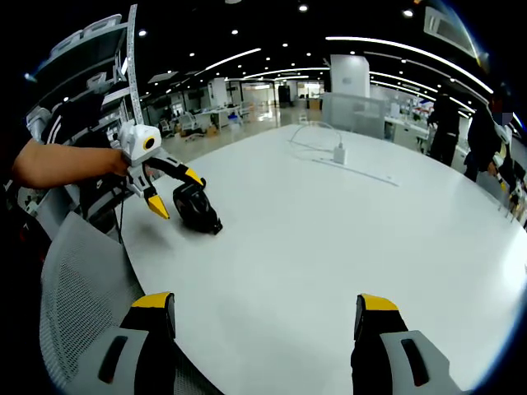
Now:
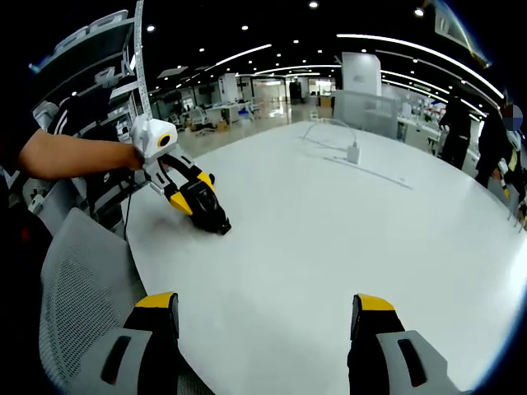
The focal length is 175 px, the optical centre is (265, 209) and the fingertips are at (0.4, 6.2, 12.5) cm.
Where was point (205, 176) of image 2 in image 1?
[197, 180]
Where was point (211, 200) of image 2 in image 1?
[203, 202]
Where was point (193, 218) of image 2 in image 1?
[184, 220]
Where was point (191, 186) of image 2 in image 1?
[184, 189]
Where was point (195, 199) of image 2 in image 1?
[188, 201]
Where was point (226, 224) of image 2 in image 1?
[218, 224]
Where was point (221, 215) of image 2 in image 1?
[212, 216]
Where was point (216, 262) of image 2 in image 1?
[210, 262]
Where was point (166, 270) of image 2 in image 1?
[163, 271]
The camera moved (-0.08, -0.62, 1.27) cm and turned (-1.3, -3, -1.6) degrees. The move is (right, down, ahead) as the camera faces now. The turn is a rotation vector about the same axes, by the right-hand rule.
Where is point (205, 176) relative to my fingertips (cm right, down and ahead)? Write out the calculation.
Match in image 1: (197, 180)
Lens distortion: small
With the camera's turn undone = (197, 180) rotated by (1.3, 3, 1.6) degrees = (208, 175)
Parallax in x = 208 - 205 = 3 px, too small to triangulate
Estimated depth: about 31.6 cm
Right of the camera: about -11.6 cm
Down from the camera: about -6.3 cm
From the fingertips = (right, down, depth) - fingertips = (-11.6, -6.3, 31.6) - (0.4, 6.2, 12.5) = (-12.0, -12.5, 19.1) cm
Between the fingers? no
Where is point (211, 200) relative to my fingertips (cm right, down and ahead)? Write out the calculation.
Match in image 1: (203, 202)
Lens distortion: small
With the camera's turn undone = (203, 202) rotated by (1.3, 3, 1.6) degrees = (213, 197)
Parallax in y = 197 - 200 = -3 px, too small to triangulate
Estimated depth: about 27.8 cm
Right of the camera: about -9.0 cm
Down from the camera: about -1.5 cm
From the fingertips = (right, down, depth) - fingertips = (-9.0, -1.5, 27.8) - (0.4, 6.2, 12.5) = (-9.4, -7.7, 15.3) cm
Between the fingers? no
